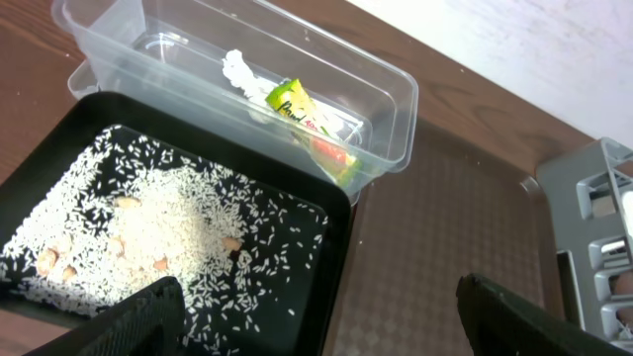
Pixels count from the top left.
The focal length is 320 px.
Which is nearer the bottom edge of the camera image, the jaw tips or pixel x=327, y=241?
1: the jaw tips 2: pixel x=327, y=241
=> 1
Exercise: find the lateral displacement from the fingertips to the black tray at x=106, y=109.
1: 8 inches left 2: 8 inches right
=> 1
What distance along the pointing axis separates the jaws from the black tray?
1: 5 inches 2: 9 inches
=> 2
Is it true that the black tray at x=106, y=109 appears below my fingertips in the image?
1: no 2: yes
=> 1
